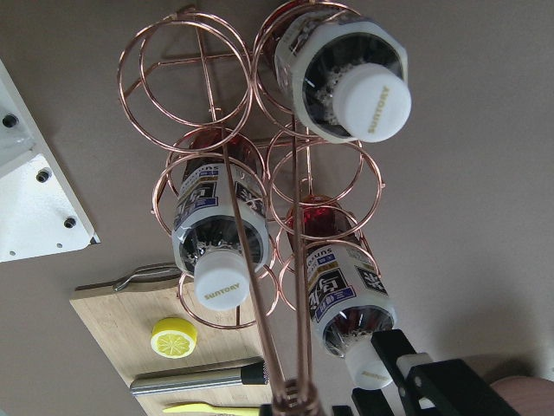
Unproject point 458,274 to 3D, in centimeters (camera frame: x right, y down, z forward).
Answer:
(23.3, 8.2, 51.8)

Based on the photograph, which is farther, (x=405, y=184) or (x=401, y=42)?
(x=405, y=184)

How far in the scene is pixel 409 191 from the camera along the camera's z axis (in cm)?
44.6

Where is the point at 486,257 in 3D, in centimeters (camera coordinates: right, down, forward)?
(26.1, 5.9, 50.2)

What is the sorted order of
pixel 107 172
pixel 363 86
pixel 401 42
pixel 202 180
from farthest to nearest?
1. pixel 107 172
2. pixel 401 42
3. pixel 202 180
4. pixel 363 86

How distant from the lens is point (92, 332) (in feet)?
1.796

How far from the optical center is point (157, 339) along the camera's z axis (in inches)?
20.59

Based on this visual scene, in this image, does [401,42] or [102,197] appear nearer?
[401,42]

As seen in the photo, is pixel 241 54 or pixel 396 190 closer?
pixel 241 54

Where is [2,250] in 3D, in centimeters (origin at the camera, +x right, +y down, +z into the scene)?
(-32.3, 4.6, 47.1)

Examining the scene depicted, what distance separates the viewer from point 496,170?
0.432 m

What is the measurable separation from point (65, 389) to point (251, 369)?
32.3 cm

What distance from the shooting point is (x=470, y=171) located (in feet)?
1.418

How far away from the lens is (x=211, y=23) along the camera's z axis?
0.347m

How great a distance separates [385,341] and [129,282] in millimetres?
367

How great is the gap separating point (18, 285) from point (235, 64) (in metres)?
0.405

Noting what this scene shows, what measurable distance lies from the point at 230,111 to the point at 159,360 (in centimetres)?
38.8

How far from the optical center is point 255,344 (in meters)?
0.566

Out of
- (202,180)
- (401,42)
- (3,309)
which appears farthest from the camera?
(3,309)

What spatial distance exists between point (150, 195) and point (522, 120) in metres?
0.394

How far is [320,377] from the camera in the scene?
2.100 feet

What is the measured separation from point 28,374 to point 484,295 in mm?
687

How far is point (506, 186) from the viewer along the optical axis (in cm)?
44.4
